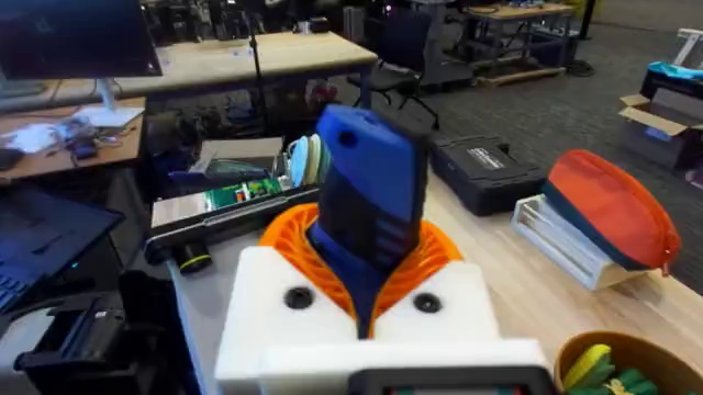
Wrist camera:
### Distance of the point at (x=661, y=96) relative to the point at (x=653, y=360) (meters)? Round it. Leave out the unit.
2.69

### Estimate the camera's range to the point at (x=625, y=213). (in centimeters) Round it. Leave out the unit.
57

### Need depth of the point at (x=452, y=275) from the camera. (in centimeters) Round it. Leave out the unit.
13

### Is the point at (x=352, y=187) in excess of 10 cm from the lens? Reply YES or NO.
YES.

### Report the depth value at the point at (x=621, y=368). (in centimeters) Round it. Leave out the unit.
42

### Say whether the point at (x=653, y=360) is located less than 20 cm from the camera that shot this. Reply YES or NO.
NO.

